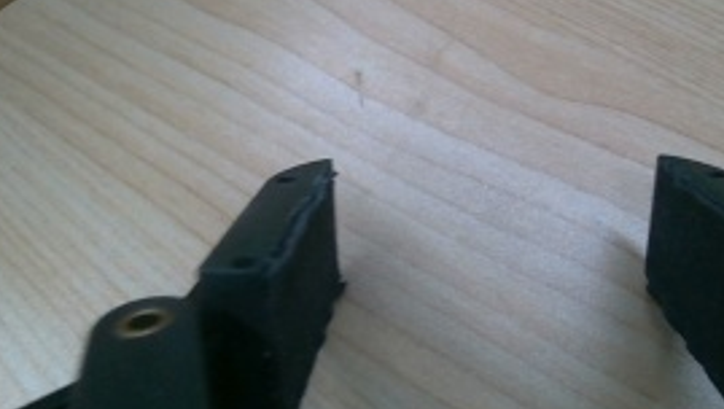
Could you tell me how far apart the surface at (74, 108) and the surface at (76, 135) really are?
0.8 cm.
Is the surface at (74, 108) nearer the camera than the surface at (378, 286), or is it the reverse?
The surface at (378, 286).
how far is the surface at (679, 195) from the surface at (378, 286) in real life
5.4 cm.
